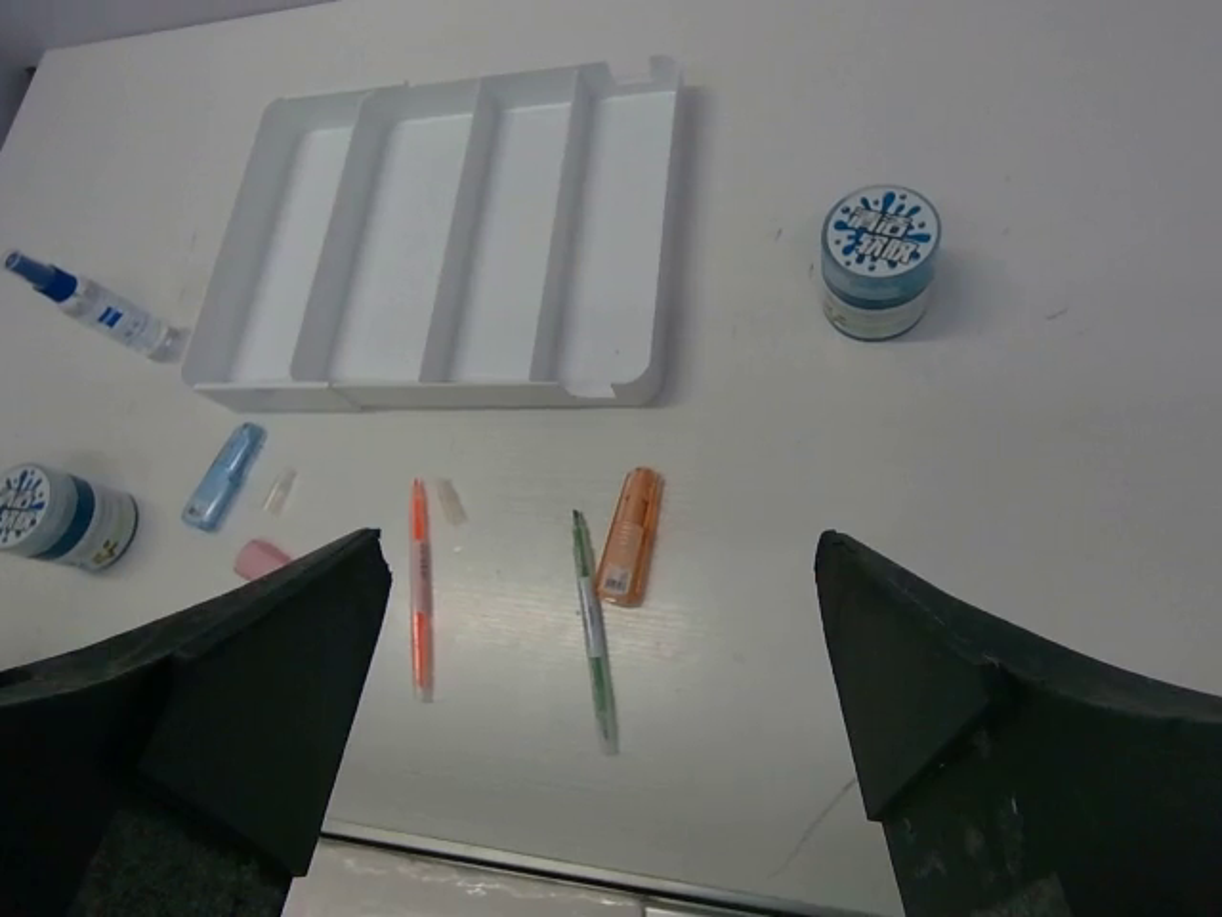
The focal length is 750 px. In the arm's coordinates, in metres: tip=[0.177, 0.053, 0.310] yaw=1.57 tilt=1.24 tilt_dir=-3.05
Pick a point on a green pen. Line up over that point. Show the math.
Green pen: at (583, 554)
Going straight down, the gripper lands at: (763, 665)
Gap right in the image ≈ -0.106 m
Gap up in the image ≈ 0.068 m
Image right, in the arm's axes = (cos(yaw), sin(yaw)) = (cos(1.57), sin(1.57)) = (0.001, 1.000)
Image up, in the arm's axes = (-sin(yaw), cos(yaw)) = (-1.000, 0.001)
Move = gap right × image right + gap up × image up = -0.106 × (0.001, 1.000) + 0.068 × (-1.000, 0.001) = (-0.068, -0.106) m
Target = tip + move = (0.177, 0.053) + (-0.068, -0.106) = (0.109, -0.053) m
Distance to move = √((-0.068)² + (-0.106)²) = 0.126 m
Lined up before the move (within 0.02 m)? 0.126 ≥ 0.02, so no
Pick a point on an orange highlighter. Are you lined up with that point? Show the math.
Orange highlighter: at (634, 526)
Going straight down, the gripper lands at: (763, 665)
Gap right in the image ≈ -0.071 m
Gap up in the image ≈ 0.082 m
Image right, in the arm's axes = (cos(yaw), sin(yaw)) = (cos(1.57), sin(1.57)) = (0.001, 1.000)
Image up, in the arm's axes = (-sin(yaw), cos(yaw)) = (-1.000, 0.001)
Move = gap right × image right + gap up × image up = -0.071 × (0.001, 1.000) + 0.082 × (-1.000, 0.001) = (-0.082, -0.071) m
Target = tip + move = (0.177, 0.053) + (-0.082, -0.071) = (0.095, -0.018) m
Distance to move = √((-0.082)² + (-0.071)²) = 0.108 m
Lined up (within 0.02 m)? 0.108 ≥ 0.02, so no
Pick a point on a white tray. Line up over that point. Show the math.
White tray: at (447, 243)
Going straight down, the gripper lands at: (763, 665)
Gap right in the image ≈ -0.206 m
Gap up in the image ≈ 0.297 m
Image right, in the arm's axes = (cos(yaw), sin(yaw)) = (cos(1.57), sin(1.57)) = (0.001, 1.000)
Image up, in the arm's axes = (-sin(yaw), cos(yaw)) = (-1.000, 0.001)
Move = gap right × image right + gap up × image up = -0.206 × (0.001, 1.000) + 0.297 × (-1.000, 0.001) = (-0.297, -0.206) m
Target = tip + move = (0.177, 0.053) + (-0.297, -0.206) = (-0.120, -0.153) m
Distance to move = √((-0.297)² + (-0.206)²) = 0.361 m
Lined up before the move (within 0.02 m)? 0.361 ≥ 0.02, so no
